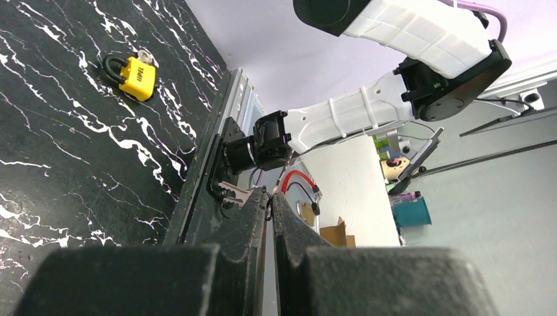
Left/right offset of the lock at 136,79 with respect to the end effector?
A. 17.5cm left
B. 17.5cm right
A
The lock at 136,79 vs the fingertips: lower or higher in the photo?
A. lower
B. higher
B
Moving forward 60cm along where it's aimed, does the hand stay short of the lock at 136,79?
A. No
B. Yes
A
